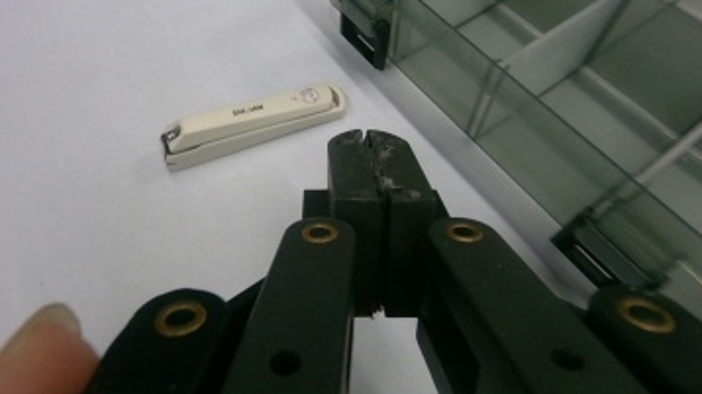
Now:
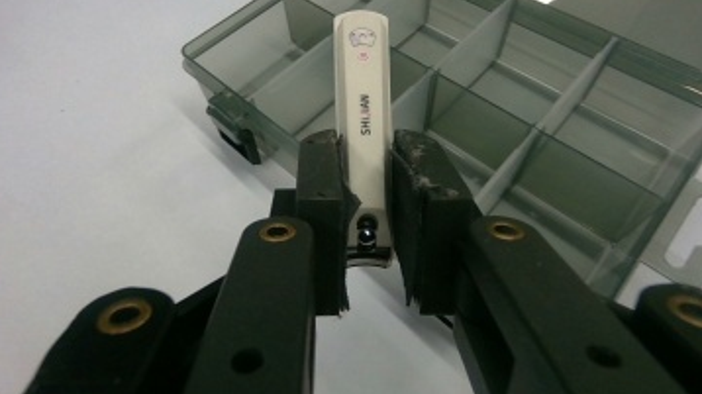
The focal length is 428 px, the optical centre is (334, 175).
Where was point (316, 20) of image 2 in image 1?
out of view
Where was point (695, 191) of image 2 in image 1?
out of view
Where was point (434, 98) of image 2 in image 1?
[615, 24]
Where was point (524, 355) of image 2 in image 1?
on the gripper
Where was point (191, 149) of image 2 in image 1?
[302, 42]
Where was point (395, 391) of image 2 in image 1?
hidden
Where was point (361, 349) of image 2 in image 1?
hidden
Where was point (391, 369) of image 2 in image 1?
hidden
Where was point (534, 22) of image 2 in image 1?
out of view
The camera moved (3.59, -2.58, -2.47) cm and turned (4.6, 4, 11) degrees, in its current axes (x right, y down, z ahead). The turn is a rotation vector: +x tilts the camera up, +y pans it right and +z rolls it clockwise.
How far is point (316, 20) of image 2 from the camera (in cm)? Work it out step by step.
Same point in image 1: out of view, so can't triangulate
Estimated depth ≈ 21.5 cm
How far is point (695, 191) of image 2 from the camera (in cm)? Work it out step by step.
Same point in image 1: out of view, so can't triangulate
Estimated depth ≈ 14.7 cm
